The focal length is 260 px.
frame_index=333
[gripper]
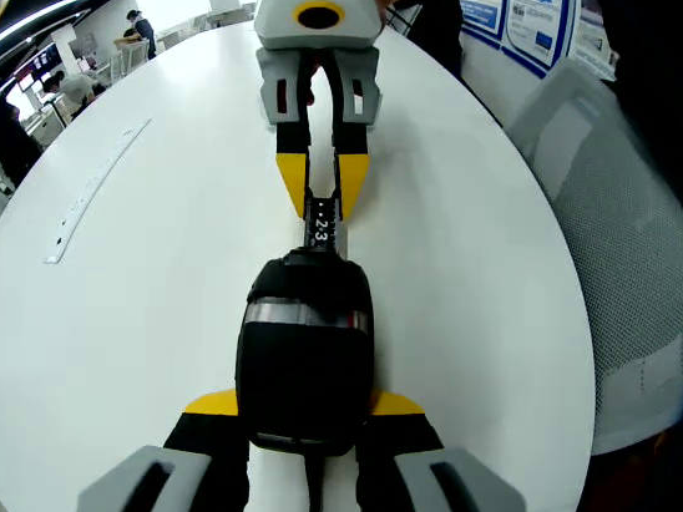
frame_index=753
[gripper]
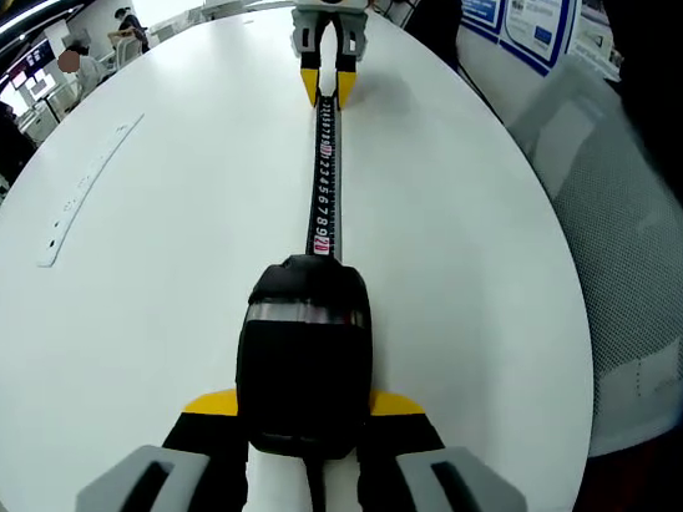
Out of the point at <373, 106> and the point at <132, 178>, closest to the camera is the point at <132, 178>.
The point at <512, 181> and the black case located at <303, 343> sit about twenty-eight centimetres from each other.
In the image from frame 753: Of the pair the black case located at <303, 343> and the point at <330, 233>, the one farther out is the point at <330, 233>.
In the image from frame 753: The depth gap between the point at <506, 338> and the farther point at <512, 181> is eight centimetres.
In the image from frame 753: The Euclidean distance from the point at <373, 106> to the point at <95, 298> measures thirty-six centimetres.
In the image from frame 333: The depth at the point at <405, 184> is twenty-three centimetres.
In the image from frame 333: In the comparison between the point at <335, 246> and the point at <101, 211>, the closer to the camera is the point at <335, 246>.
